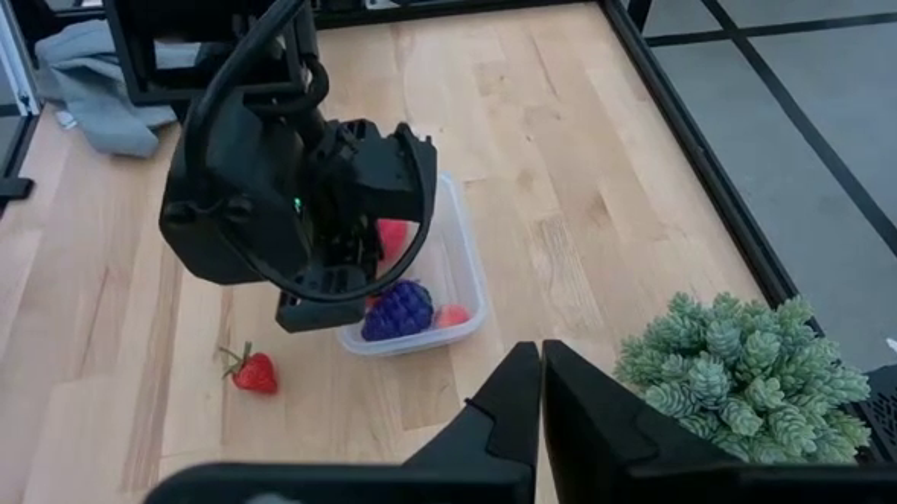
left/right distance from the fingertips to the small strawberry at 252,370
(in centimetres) left 19.9
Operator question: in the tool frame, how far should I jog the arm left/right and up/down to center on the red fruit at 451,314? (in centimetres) left 4.2 and down 11.9
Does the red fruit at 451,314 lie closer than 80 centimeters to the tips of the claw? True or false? True
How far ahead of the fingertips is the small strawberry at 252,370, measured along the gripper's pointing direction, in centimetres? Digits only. 24.2
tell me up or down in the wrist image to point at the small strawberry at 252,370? down
